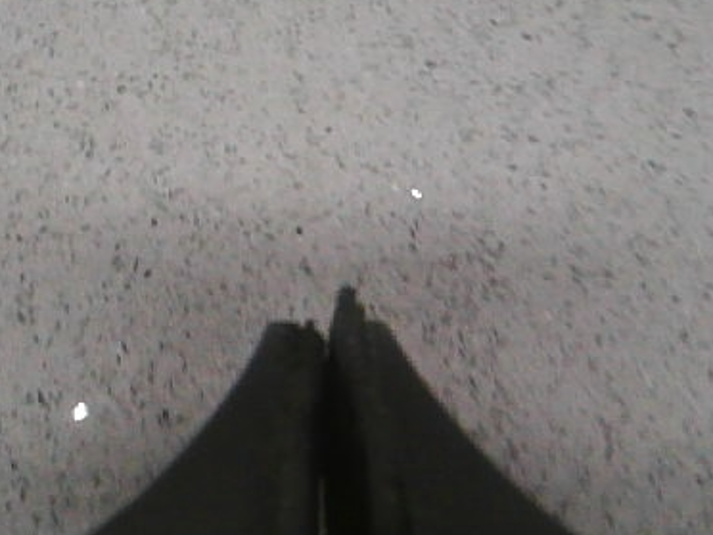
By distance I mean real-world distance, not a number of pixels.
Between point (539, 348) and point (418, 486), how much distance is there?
0.602ft

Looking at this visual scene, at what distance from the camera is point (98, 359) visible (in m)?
0.25

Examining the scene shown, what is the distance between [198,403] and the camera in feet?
0.82

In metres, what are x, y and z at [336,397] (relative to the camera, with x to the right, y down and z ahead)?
(-0.002, 0.015, 0.112)

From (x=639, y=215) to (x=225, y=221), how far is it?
0.12 metres

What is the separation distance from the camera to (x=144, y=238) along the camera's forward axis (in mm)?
259

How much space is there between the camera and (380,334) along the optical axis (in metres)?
0.12

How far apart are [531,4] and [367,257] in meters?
0.10

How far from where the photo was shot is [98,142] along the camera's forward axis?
26.5 centimetres

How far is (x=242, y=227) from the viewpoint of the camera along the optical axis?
0.26 m

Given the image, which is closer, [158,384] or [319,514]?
[319,514]

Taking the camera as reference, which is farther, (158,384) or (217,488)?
(158,384)

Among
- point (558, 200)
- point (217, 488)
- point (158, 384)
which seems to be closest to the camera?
point (217, 488)

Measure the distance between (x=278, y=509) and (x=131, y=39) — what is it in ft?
0.73

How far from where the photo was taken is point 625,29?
0.943 ft

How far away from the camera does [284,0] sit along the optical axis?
0.28 m

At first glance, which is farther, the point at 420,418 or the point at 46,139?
the point at 46,139

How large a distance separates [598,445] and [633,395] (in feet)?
0.06

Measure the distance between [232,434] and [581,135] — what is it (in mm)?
209

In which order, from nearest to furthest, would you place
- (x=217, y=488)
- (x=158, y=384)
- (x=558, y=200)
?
(x=217, y=488)
(x=158, y=384)
(x=558, y=200)

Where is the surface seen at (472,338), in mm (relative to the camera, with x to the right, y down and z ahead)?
(31, 19, 260)

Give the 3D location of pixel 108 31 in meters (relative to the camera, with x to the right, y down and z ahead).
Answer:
(-0.074, -0.070, 0.274)

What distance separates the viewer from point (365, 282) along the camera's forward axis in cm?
26.1
